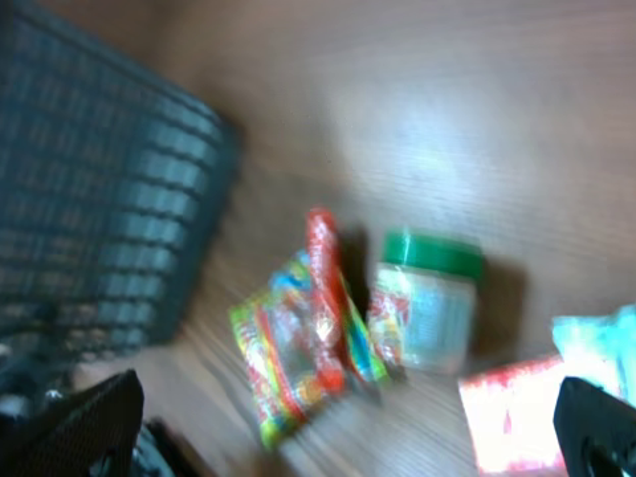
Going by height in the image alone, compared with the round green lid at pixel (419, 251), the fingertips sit lower.
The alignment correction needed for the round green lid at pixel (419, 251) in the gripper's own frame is 43 mm to the right and 50 mm down.
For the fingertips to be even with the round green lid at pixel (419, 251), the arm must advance 172 mm.
